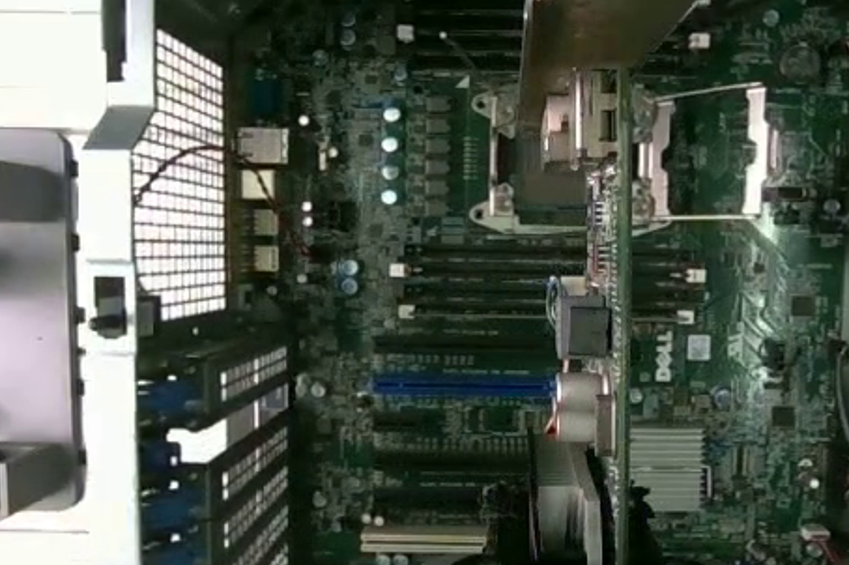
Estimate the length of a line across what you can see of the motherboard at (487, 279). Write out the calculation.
Real size ~ 30.0 cm
Endpoints: (251, 272), (839, 290)
Apparent size = sqrt((839 - 251)**2 + (290 - 272)**2) = 588 px
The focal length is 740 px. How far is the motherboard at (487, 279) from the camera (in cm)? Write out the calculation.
Depth = focal length * real size / apparent size = 740 * 30.0 / 588 = 37.8 cm
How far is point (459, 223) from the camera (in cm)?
37.7
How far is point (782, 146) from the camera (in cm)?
37.6
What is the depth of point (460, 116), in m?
0.37
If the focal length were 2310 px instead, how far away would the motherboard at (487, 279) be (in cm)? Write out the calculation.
Depth = focal length * real size / apparent size = 2310 * 30.0 / 588 = 117.9 cm
